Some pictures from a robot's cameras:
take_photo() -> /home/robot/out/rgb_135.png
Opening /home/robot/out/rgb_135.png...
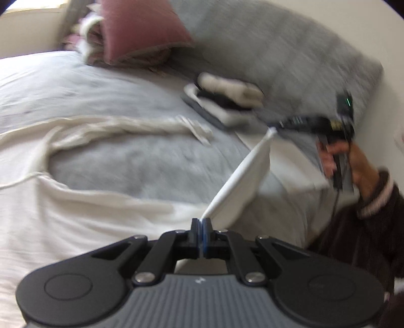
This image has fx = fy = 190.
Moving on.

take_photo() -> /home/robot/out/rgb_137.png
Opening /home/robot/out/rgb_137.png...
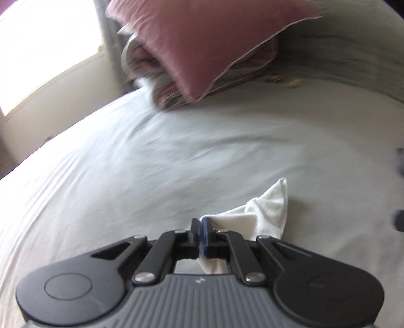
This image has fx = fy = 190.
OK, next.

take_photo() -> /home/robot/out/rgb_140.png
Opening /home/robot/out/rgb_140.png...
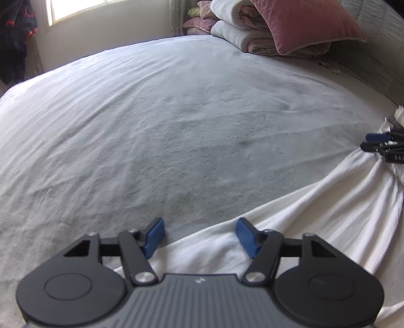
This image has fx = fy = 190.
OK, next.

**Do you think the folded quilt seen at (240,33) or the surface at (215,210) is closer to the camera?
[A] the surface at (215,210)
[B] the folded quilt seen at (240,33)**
[A] the surface at (215,210)

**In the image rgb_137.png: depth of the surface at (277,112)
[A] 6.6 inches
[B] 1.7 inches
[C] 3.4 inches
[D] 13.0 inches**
[D] 13.0 inches

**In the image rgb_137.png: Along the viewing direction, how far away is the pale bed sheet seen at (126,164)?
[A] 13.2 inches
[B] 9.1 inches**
[A] 13.2 inches

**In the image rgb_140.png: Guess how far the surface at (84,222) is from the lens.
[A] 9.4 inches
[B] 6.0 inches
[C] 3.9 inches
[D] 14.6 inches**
[B] 6.0 inches

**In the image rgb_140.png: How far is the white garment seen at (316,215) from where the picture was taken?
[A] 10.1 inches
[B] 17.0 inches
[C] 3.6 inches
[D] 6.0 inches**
[D] 6.0 inches

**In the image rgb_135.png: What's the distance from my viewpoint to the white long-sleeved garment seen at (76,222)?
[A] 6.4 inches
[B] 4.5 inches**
[A] 6.4 inches

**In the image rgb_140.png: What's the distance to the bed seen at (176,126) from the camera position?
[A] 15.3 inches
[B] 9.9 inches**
[B] 9.9 inches

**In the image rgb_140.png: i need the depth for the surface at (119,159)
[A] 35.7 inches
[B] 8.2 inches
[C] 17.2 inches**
[B] 8.2 inches

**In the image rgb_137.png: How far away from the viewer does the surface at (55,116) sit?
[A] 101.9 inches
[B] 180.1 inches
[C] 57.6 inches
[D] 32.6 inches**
[C] 57.6 inches

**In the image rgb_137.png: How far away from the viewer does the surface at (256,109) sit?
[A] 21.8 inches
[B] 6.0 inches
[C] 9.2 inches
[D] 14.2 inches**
[D] 14.2 inches

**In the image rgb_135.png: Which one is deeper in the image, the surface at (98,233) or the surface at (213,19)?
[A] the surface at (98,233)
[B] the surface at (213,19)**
[B] the surface at (213,19)

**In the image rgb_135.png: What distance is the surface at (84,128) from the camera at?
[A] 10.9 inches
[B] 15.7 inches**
[A] 10.9 inches

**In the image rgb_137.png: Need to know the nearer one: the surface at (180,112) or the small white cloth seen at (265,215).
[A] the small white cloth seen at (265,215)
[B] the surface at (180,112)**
[A] the small white cloth seen at (265,215)

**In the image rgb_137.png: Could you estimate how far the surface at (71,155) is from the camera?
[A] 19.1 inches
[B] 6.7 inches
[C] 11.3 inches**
[A] 19.1 inches

